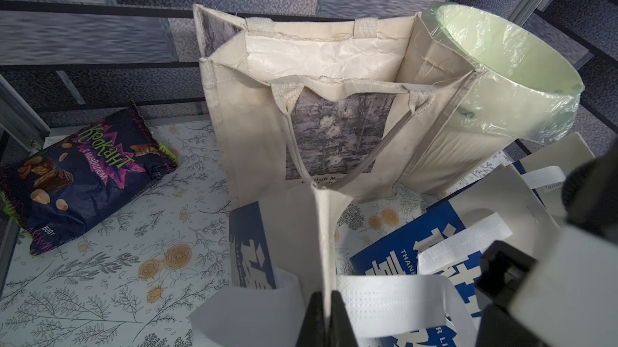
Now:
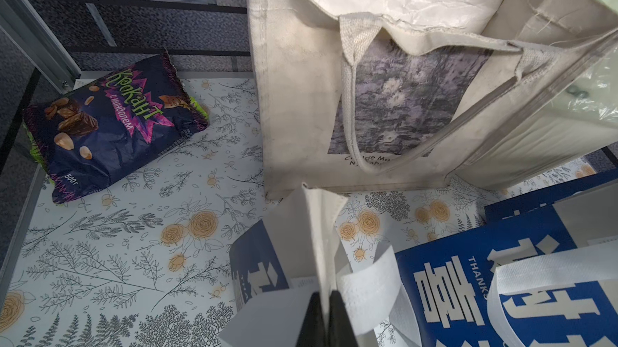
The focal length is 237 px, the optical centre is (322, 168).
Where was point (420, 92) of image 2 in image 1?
[351, 123]
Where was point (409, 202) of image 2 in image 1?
[363, 213]
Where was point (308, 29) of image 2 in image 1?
[251, 89]
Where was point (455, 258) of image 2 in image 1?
[392, 253]
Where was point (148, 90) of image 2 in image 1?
[120, 142]
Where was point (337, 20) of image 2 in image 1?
[269, 86]
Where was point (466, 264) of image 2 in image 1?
[400, 256]
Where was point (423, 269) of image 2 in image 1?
[371, 267]
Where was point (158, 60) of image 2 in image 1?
[127, 113]
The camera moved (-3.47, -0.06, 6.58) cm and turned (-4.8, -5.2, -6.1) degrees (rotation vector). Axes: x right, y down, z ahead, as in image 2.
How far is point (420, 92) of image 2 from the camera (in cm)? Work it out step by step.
Match in image 1: (351, 123)
Lens distortion: small
Without the rotation = (351, 123) rotated by (4.8, 5.2, 6.1) degrees = (380, 106)
Shift in x = 380 - 420 = -40 px
Pixels from centre = 380 - 322 = 58 px
Depth = (focal length * move right - pixels from centre * move ahead) / shift = (237 * (-3.47) - 58 * 6.58) / (-40) = (-822.39 - 381.64) / (-40) = -1204.03 / (-40) = 30.1 cm
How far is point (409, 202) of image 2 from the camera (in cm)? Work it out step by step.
Match in image 1: (363, 213)
Lens distortion: small
Without the rotation = (363, 213) rotated by (4.8, 5.2, 6.1) degrees = (381, 199)
Shift in x = 381 - 409 = -28 px
Pixels from centre = 381 - 322 = 59 px
Depth = (focal length * move right - pixels from centre * move ahead) / shift = (237 * (-3.47) - 59 * 6.58) / (-28) = (-822.39 - 388.22) / (-28) = -1210.61 / (-28) = 43.2 cm
